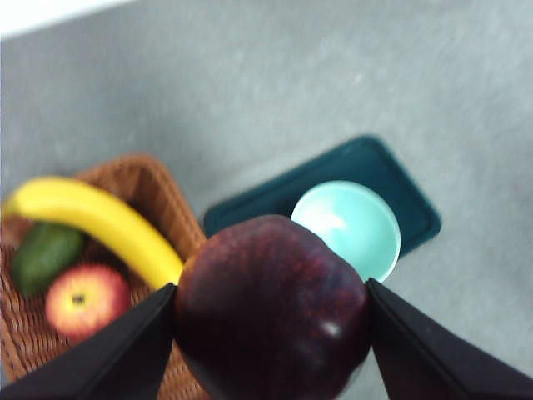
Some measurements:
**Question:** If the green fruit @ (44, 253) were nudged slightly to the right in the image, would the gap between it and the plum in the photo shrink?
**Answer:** yes

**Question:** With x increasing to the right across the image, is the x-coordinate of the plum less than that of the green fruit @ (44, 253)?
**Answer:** no

